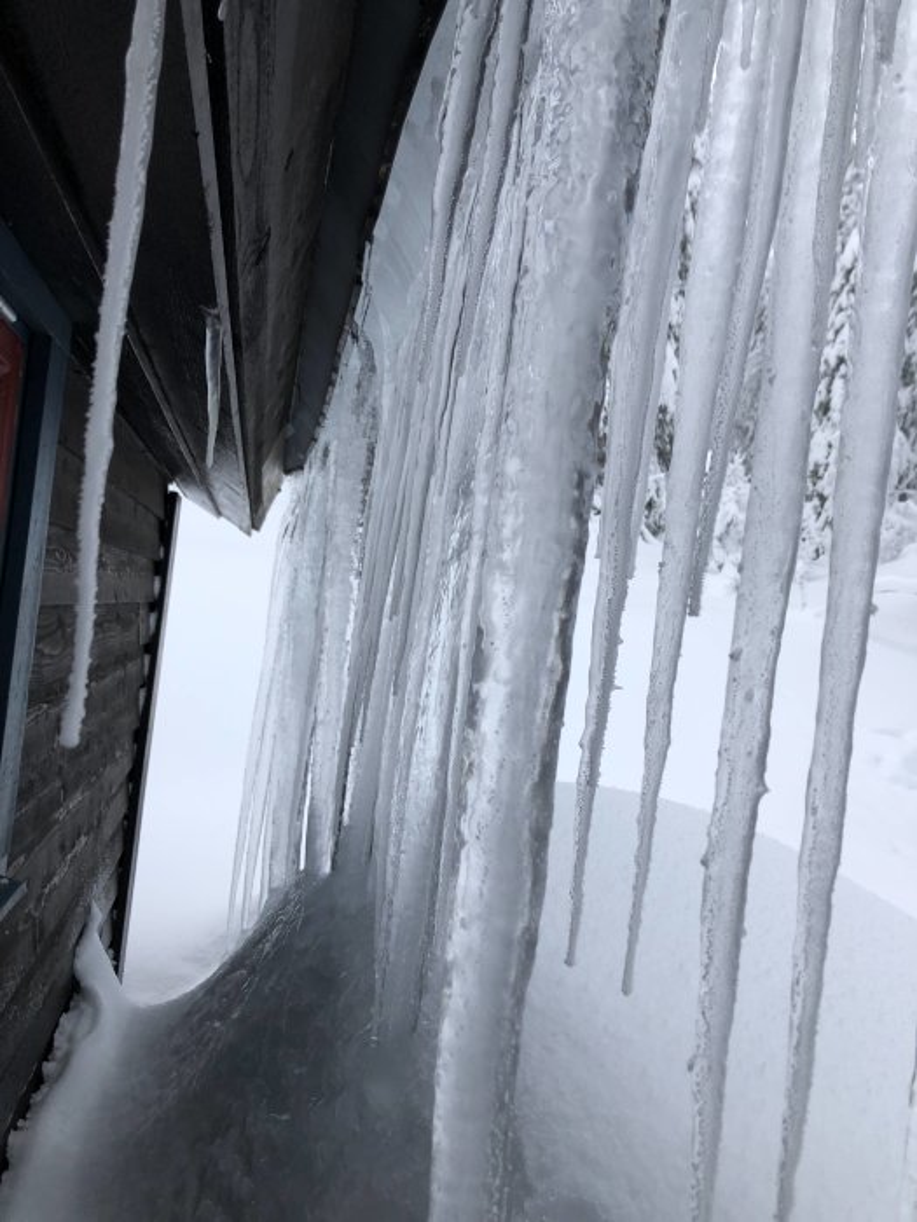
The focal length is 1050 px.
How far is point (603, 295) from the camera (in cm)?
138.3
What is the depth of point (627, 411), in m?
1.624
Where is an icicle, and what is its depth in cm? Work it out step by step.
Location: (212, 377)
Opposite edges: (208, 466), (213, 309)
Span in pixels = √((213 - 208)² + (466 - 309)²) = 157 px
True span ≈ 33.0 cm
Distance = focal length · true span / span in pixels = 1050 · 33.0 / 157 = 220.7 cm
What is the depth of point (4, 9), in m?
1.459
